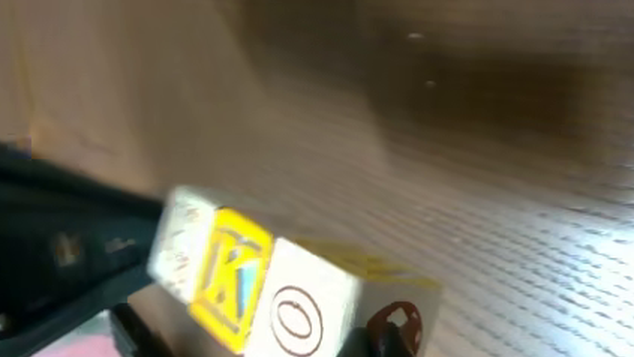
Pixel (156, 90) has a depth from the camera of 0.40 metres.
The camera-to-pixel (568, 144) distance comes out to 0.14 metres.
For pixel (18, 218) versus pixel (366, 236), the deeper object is pixel (366, 236).
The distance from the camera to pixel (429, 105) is 0.18 metres.
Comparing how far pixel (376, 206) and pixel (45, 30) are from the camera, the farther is pixel (45, 30).
